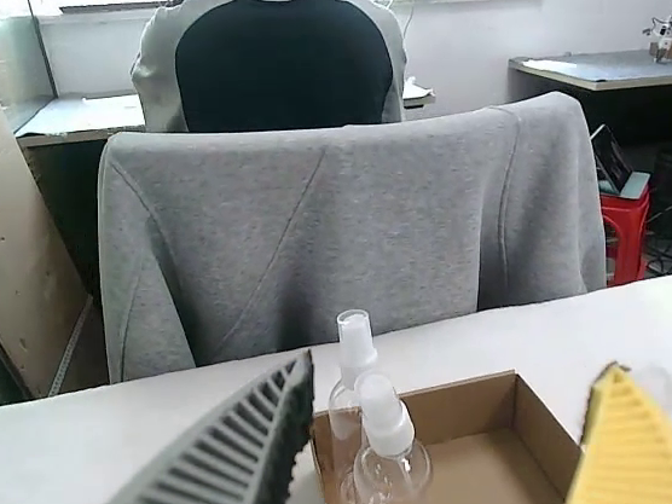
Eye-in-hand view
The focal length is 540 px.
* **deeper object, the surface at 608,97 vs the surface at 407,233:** the surface at 608,97
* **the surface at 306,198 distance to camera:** 50.1 centimeters
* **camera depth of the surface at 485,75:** 205.3 centimeters
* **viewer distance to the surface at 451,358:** 49.9 centimeters
